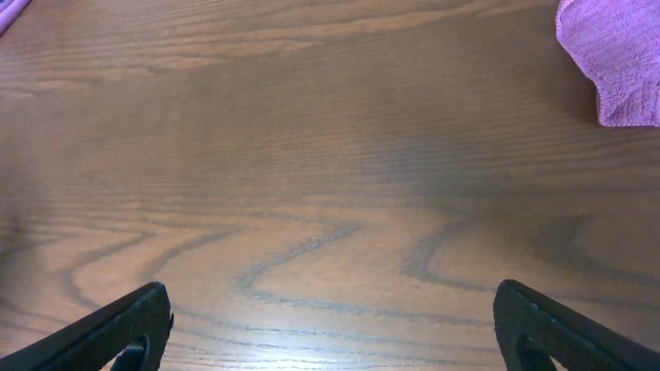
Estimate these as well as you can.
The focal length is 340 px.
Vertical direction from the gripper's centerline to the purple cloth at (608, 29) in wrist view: up
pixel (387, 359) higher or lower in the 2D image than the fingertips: lower
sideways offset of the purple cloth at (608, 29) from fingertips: right: 0.21 metres
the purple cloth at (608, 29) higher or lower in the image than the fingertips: higher
